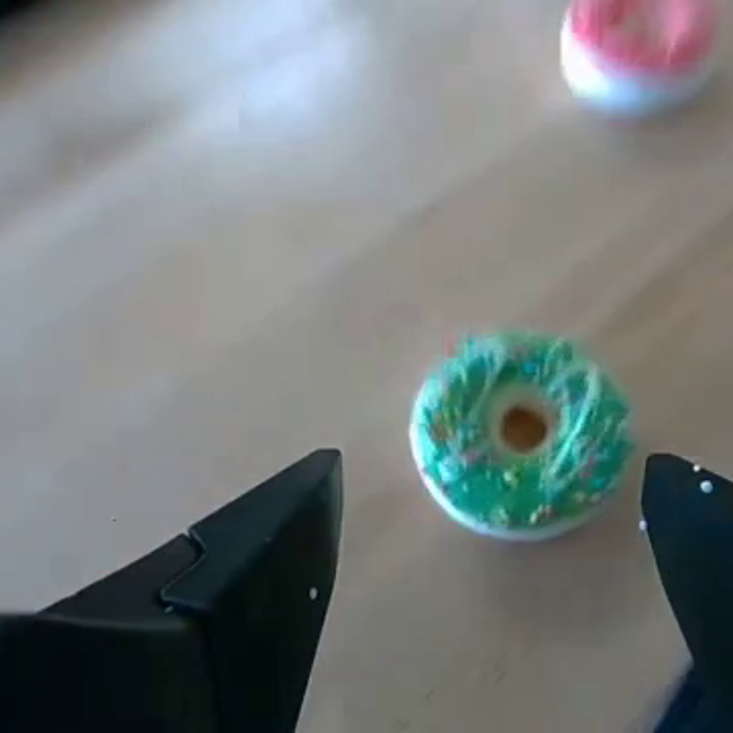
Give me the range from the camera to the green donut at [518, 432]. Report lengths in cm. Leave out the unit.
Answer:
14.8
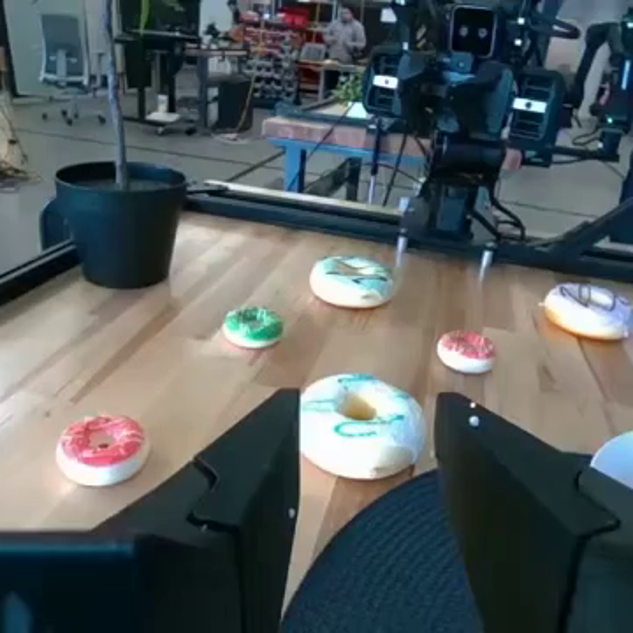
Give me the range from the camera to the cream donut at [359, 422]. Report lengths in cm. Leave out the unit.
Answer:
34.0
